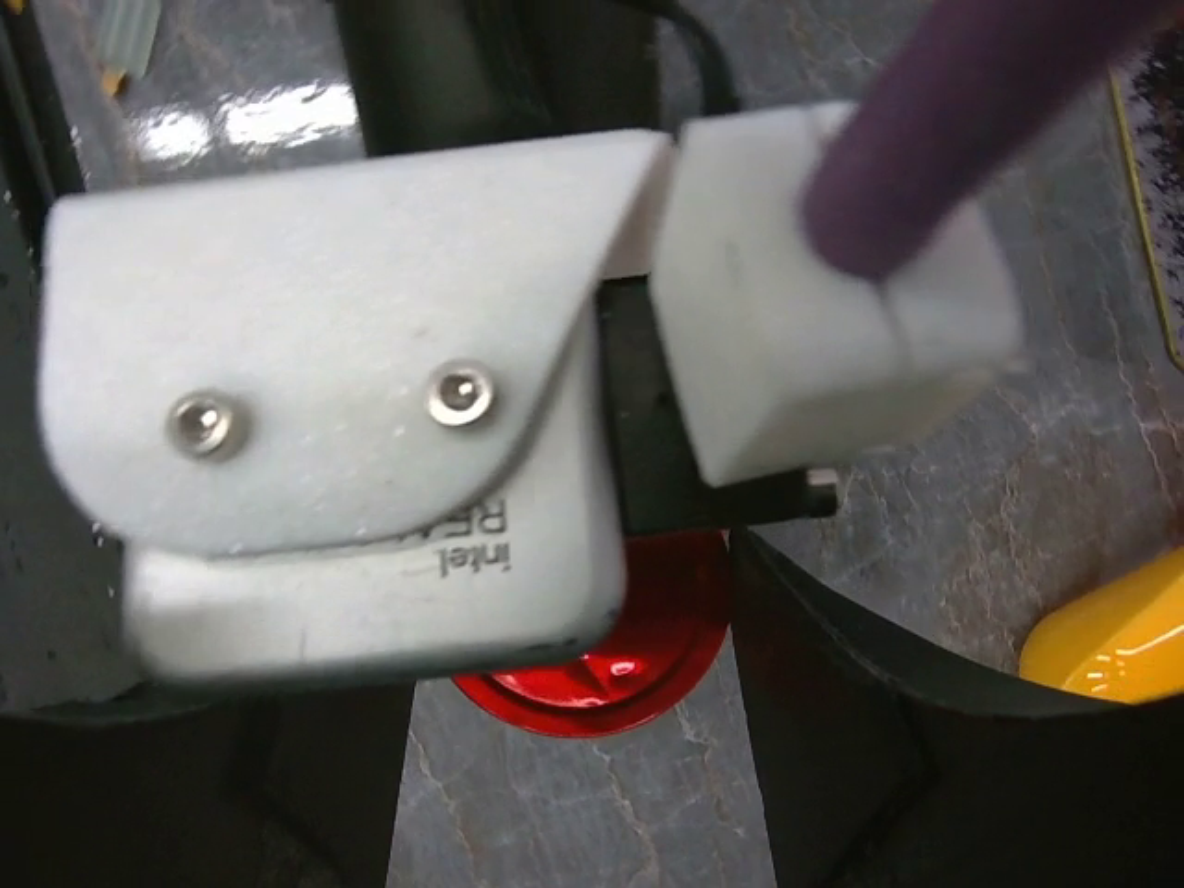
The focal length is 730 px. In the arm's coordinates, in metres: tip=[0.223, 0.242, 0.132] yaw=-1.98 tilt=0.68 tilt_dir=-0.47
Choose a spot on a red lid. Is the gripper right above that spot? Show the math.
Red lid: at (663, 646)
Spot straight below the gripper: (564, 441)
Offset right in the image ≈ 0.016 m
Offset up in the image ≈ -0.018 m
Image right, in the arm's axes = (cos(yaw), sin(yaw)) = (cos(-1.98), sin(-1.98)) = (-0.398, -0.917)
Image up, in the arm's axes = (-sin(yaw), cos(yaw)) = (0.917, -0.398)
Move = offset right * image right + offset up * image up = 0.016 * (-0.398, -0.917) + (-0.018) * (0.917, -0.398) = (-0.023, -0.008) m
Target = tip + move = (0.223, 0.242) + (-0.023, -0.008) = (0.200, 0.234) m
Length of the move = sqrt((-0.023)^2 + (-0.008)^2) = 0.024 m
Lined up (within 0.02 m)? 0.024 >= 0.02, so no
